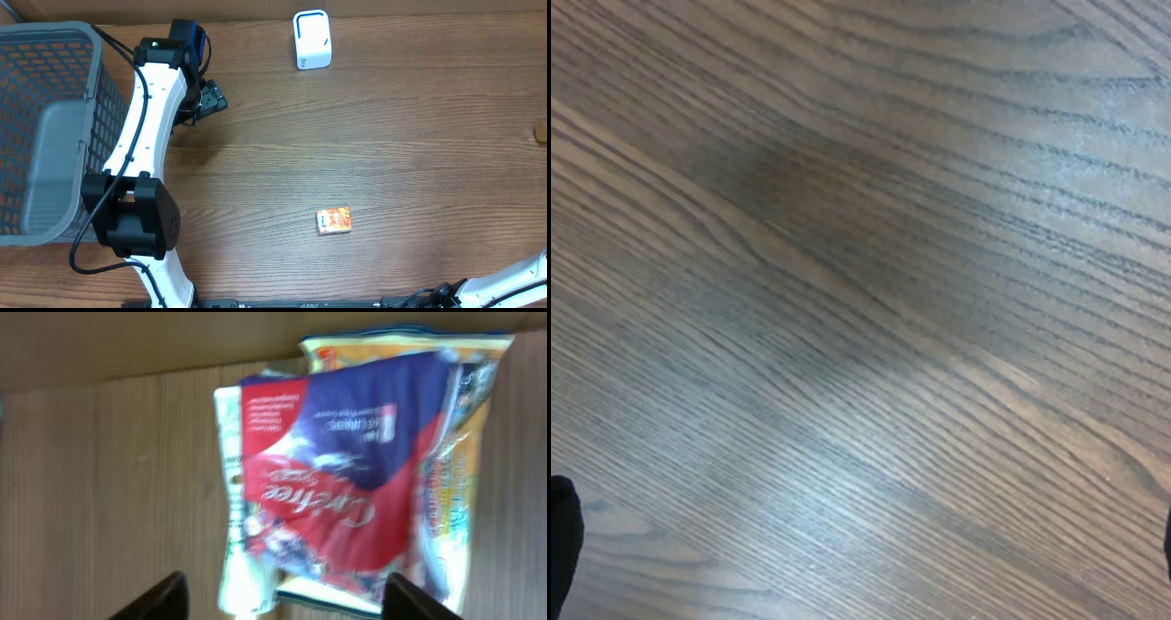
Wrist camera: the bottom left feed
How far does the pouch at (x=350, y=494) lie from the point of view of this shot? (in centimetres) around 18.9 cm
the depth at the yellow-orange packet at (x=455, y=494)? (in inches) around 8.1 in
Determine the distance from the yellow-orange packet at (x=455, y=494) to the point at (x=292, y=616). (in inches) around 6.6 in
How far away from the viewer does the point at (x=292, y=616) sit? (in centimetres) around 27.6 cm
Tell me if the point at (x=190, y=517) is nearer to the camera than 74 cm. yes
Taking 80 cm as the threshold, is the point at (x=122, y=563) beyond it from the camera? no
